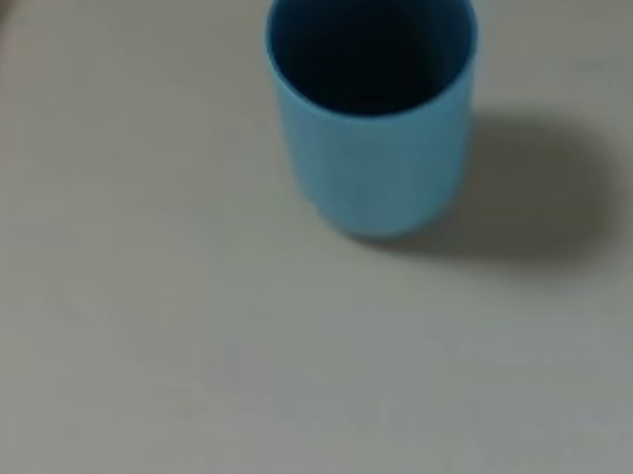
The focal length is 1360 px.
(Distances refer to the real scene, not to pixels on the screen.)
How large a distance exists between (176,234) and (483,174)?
0.123 metres

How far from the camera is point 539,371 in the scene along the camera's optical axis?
0.506m

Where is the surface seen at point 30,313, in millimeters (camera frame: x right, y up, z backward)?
(-105, -28, -528)

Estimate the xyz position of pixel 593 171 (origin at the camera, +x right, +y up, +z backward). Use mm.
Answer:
(111, 26, -539)

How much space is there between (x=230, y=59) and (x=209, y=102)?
21 mm

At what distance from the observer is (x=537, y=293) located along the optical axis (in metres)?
0.519

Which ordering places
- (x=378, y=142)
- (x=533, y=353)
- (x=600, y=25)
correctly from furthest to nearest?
(x=600, y=25) > (x=533, y=353) > (x=378, y=142)

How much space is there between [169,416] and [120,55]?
0.516 ft

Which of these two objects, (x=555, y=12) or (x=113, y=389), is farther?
(x=555, y=12)

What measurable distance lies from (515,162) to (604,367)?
91 millimetres

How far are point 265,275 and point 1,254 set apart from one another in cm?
10.0

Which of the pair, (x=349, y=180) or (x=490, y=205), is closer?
(x=349, y=180)

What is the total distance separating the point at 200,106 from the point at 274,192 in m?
0.050

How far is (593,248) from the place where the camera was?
52.5cm

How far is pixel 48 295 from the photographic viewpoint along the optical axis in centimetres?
53.1

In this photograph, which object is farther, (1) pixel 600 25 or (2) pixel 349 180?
(1) pixel 600 25

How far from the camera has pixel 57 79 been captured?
570mm

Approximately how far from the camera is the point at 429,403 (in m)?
0.504

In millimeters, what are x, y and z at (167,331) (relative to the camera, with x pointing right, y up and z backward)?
(-55, -35, -522)

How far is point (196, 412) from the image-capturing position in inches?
19.99

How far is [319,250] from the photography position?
53.2 cm

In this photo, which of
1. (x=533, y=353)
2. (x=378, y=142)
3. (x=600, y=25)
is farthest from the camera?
(x=600, y=25)

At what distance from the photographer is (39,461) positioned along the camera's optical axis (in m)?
0.504
